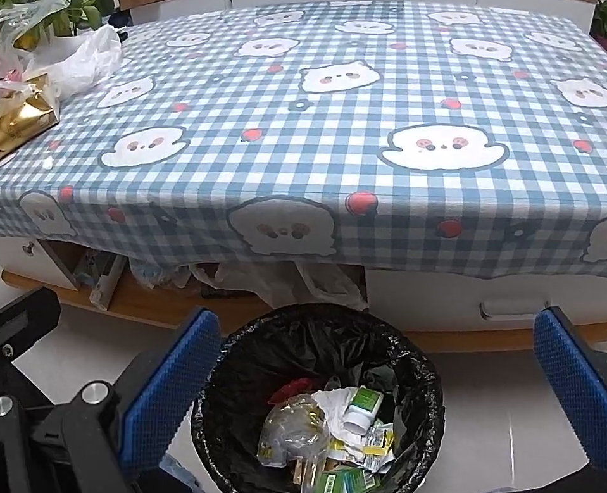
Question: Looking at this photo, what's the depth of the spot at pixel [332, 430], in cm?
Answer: About 54.1 centimetres.

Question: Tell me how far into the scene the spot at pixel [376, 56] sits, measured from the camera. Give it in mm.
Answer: Estimated at 501 millimetres.

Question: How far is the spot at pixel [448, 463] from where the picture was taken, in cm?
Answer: 55.6 centimetres or so.

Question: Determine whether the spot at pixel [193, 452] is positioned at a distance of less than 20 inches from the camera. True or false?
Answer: False.

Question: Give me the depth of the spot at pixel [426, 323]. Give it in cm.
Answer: 52.8 centimetres, roughly.

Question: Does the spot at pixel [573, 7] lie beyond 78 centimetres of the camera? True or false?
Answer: True.

